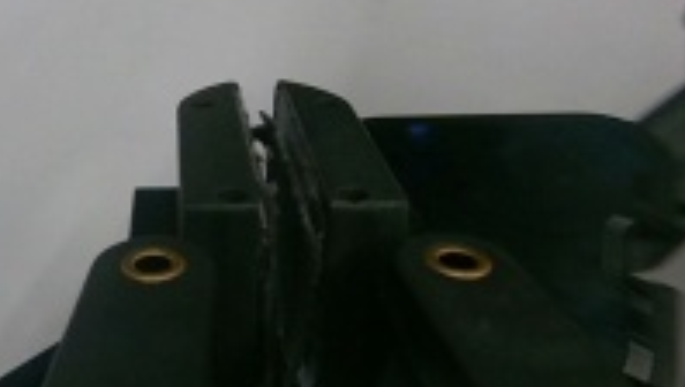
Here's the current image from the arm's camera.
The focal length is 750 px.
Has point (337, 136) got more than 7 cm of space between it and the camera? -> Yes.
Quick one: depth of point (122, 119)? (Unit: cm) -> About 27.4 cm.
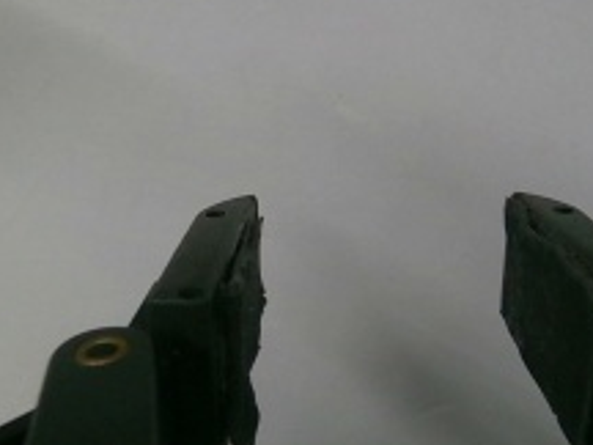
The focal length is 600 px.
Has point (374, 226) got more than 24 cm of space between it and the camera? -> No.
Quick one: depth of point (75, 103)? (Unit: cm) -> About 17.7 cm.
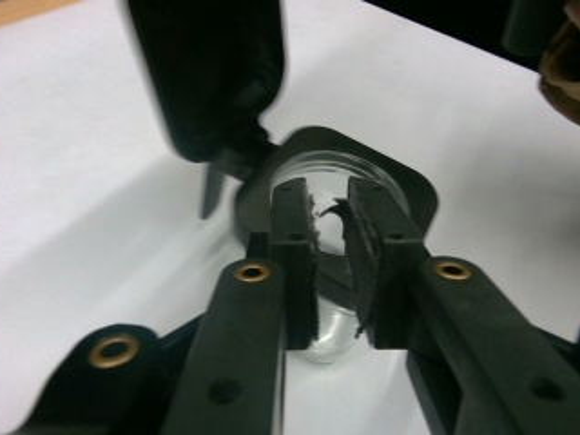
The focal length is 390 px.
Has point (249, 93) got more than 7 cm of space between it and the camera? -> Yes.
Quick one: depth of point (399, 120)? (Unit: cm) -> About 34.5 cm.
